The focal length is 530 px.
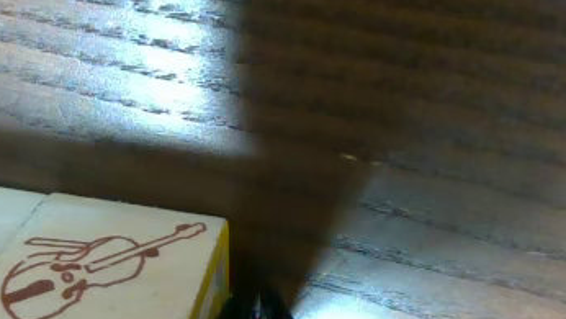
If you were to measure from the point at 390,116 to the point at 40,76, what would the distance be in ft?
0.163

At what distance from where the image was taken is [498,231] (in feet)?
0.255

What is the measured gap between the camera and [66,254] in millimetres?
78

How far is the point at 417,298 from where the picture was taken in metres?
0.088

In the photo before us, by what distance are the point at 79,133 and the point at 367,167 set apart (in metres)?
0.043

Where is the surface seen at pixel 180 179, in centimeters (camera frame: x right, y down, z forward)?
(-1.6, 0.3, 8.1)

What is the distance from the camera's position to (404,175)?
7.5 centimetres

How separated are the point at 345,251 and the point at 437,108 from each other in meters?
0.028

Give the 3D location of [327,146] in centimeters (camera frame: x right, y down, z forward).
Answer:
(0.6, -0.2, 7.4)

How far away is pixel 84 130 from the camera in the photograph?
0.259ft

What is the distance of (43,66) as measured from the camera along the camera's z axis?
2.89 inches

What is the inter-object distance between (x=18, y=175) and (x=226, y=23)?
0.156 ft

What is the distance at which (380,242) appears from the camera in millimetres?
82

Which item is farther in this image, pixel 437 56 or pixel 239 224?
pixel 239 224

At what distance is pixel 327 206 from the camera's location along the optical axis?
0.080 m

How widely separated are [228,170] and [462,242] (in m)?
0.036

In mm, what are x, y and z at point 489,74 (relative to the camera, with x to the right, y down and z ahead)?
(24, -10, 64)

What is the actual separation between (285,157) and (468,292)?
37mm

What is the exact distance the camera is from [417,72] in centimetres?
6.6
